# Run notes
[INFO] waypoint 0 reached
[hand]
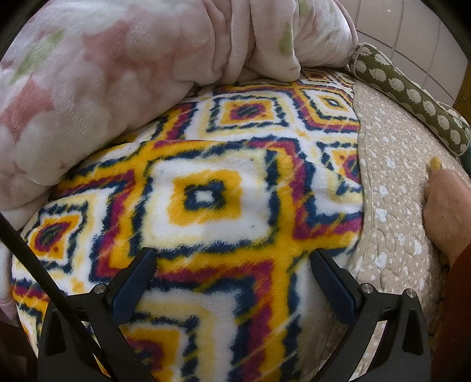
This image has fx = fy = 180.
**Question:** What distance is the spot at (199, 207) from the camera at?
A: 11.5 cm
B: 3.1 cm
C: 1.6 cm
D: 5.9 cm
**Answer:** A: 11.5 cm

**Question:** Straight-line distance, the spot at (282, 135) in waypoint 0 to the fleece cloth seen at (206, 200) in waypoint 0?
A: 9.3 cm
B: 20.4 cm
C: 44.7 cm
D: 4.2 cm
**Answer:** A: 9.3 cm

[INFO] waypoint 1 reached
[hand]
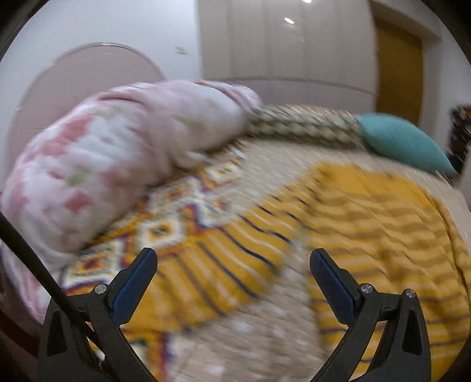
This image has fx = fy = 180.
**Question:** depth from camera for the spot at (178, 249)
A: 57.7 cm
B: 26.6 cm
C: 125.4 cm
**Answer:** B: 26.6 cm

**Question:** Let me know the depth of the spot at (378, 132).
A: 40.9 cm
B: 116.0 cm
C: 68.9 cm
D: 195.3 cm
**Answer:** A: 40.9 cm

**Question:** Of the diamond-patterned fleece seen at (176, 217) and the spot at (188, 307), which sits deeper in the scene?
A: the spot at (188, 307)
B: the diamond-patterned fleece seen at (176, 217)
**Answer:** B: the diamond-patterned fleece seen at (176, 217)

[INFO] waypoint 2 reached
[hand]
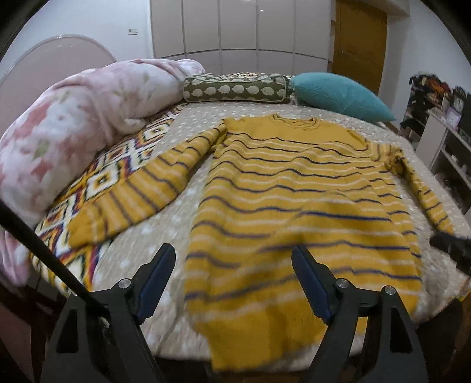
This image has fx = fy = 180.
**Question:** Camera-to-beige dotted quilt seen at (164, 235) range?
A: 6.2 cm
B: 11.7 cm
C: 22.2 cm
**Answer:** C: 22.2 cm

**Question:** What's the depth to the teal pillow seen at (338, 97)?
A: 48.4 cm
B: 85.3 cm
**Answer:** A: 48.4 cm

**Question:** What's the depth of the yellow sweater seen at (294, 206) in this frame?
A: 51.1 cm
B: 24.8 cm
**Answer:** B: 24.8 cm

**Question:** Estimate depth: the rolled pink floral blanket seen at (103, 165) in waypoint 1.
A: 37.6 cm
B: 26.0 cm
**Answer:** B: 26.0 cm

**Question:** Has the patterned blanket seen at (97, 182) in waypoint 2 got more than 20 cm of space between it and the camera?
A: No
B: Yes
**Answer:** B: Yes

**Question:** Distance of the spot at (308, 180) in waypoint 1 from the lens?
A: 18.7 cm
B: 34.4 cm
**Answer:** B: 34.4 cm

